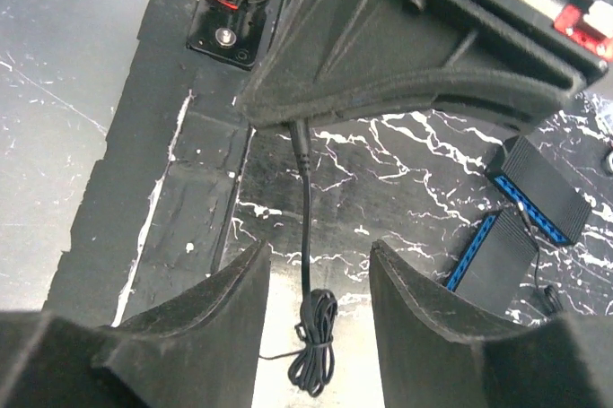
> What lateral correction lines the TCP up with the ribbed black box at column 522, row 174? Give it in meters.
0.251 right
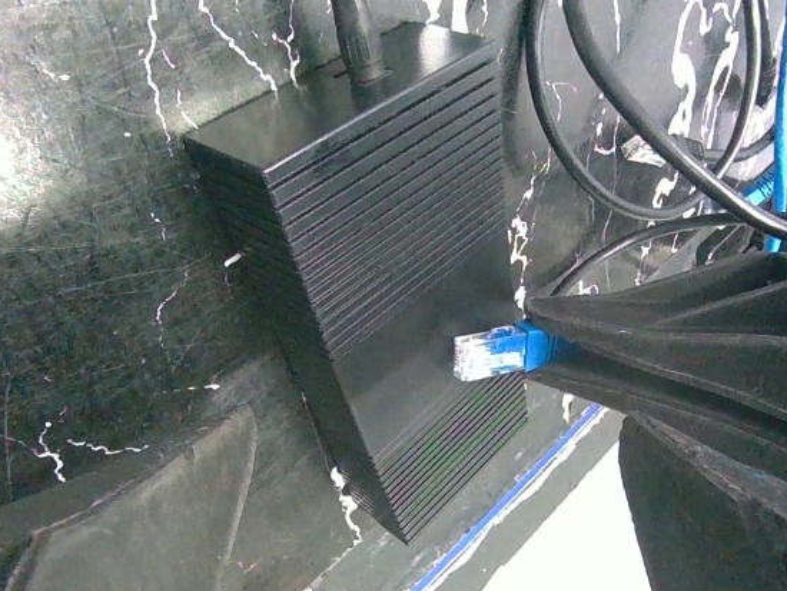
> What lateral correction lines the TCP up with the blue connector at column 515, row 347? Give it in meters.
0.023 right
